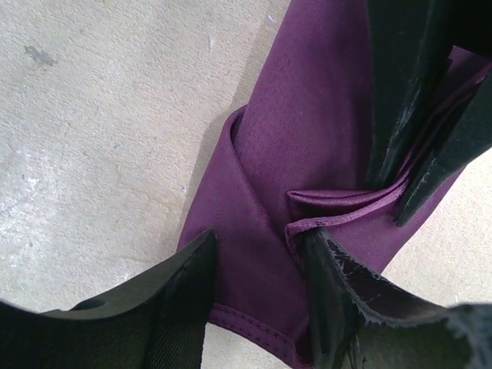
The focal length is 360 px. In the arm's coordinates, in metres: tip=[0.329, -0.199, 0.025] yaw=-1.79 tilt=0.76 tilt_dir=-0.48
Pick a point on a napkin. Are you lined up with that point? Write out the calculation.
Napkin: at (316, 113)
Going straight down, the gripper lands at: (265, 234)
Error right in the picture ≈ 0.023 m
Error up in the picture ≈ 0.050 m
Picture right, in the arm's axes = (cos(yaw), sin(yaw)) = (cos(-1.79), sin(-1.79)) = (-0.217, -0.976)
Picture up, in the arm's axes = (-sin(yaw), cos(yaw)) = (0.976, -0.217)
Move = error right × picture right + error up × picture up = 0.023 × (-0.217, -0.976) + 0.050 × (0.976, -0.217) = (0.044, -0.033) m
Target = tip + move = (0.329, -0.199) + (0.044, -0.033) = (0.373, -0.232) m
Length of the move = √(0.044² + (-0.033)²) = 0.055 m
Lined up (within 0.02 m)? 0.055 ≥ 0.02, so no
